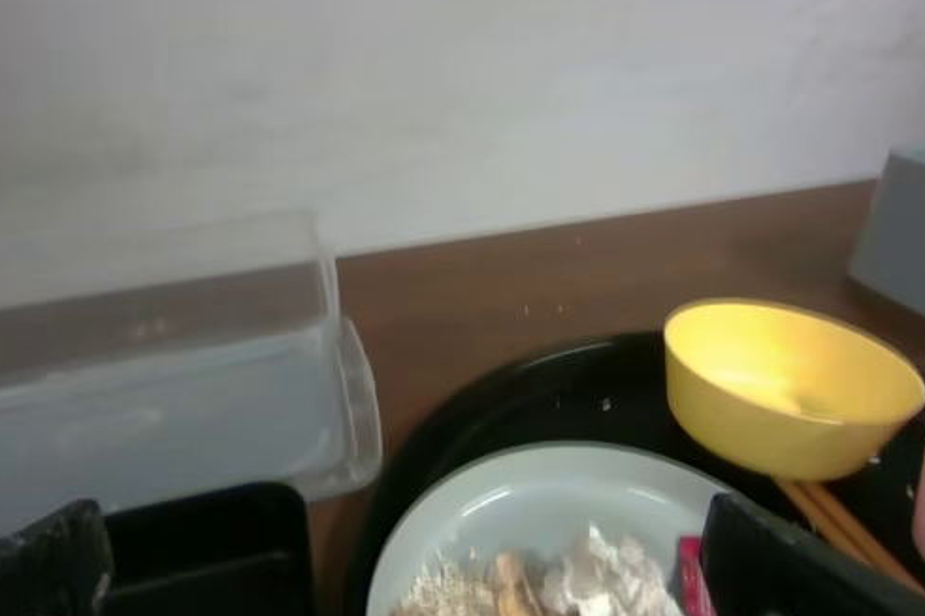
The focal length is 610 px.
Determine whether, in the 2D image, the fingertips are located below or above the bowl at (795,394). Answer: below
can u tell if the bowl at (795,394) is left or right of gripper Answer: right
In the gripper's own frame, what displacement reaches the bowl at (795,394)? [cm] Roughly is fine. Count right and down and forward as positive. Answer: 23, 13, 23
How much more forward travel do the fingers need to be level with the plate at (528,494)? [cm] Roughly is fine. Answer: 17
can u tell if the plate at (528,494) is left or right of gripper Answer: right
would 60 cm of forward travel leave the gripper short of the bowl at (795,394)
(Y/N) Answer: N
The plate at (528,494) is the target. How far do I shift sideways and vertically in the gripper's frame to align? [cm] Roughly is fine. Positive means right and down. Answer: 6, 15
